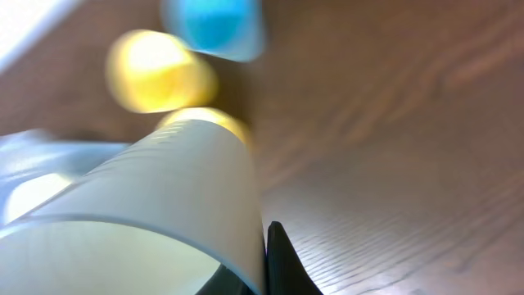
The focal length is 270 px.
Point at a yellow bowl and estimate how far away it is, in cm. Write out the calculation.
Pixel: (160, 79)
Opposite edges: (156, 32), (164, 111)
Span in the image = √((164 - 156)² + (111 - 32)²) = 79 px
Actual span ≈ 7.4 cm
Distance = focal length × actual span / span in the image = 270 × 7.4 / 79 = 25.3 cm
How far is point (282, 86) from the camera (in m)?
0.302
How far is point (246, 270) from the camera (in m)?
0.065
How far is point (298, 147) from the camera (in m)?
0.306
